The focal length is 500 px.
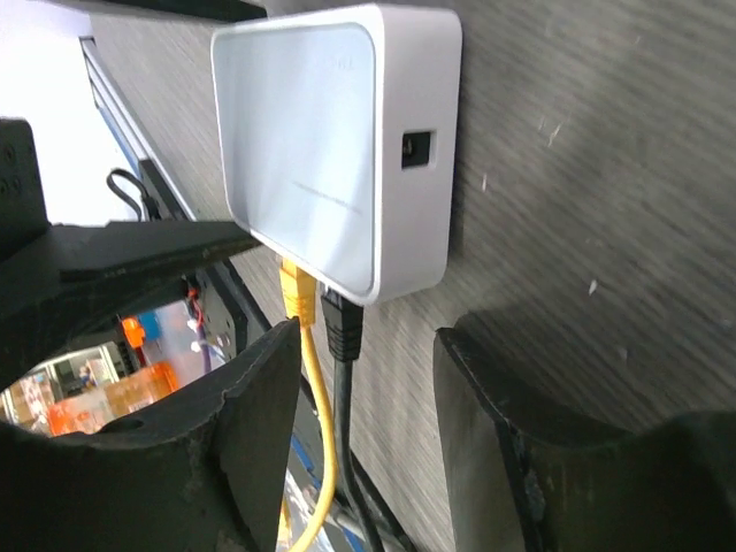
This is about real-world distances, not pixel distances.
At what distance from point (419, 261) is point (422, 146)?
0.028 metres

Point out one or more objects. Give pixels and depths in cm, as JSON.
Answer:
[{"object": "yellow plug", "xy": [296, 288], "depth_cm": 17.8}]

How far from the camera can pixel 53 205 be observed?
62.9cm

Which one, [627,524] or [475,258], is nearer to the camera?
[627,524]

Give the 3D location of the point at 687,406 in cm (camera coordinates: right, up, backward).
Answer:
(6.1, -2.5, -9.4)

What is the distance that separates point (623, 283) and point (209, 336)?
14.25 inches

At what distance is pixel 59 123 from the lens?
57.4 cm

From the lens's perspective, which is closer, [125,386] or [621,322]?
[621,322]

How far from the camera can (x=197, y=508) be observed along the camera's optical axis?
2.59 inches

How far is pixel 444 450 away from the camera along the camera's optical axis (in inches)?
4.62

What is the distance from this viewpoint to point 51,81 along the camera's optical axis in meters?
0.543

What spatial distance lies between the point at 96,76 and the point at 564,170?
1.857 ft

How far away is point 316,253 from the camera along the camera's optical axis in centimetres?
14.2

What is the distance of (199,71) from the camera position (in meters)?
0.259

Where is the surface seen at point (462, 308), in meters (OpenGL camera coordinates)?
(0.027, -0.009, -0.141)

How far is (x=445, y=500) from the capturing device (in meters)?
0.186

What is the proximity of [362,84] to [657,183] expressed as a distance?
0.199ft

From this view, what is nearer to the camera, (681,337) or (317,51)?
(681,337)
